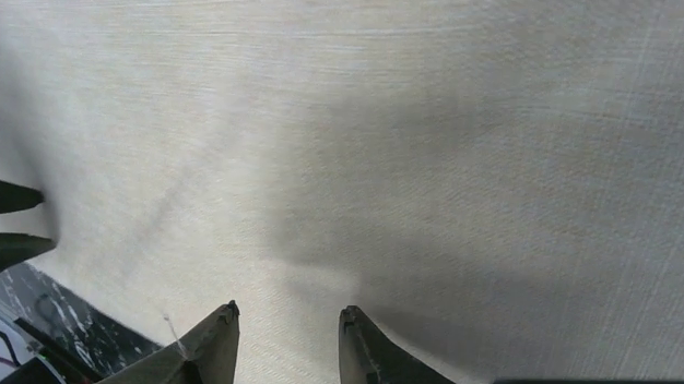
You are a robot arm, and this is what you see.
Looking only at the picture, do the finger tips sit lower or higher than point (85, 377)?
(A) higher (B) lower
A
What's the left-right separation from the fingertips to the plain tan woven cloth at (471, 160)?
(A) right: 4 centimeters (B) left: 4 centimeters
A
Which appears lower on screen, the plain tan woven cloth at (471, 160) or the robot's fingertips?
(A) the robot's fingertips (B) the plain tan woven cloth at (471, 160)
A
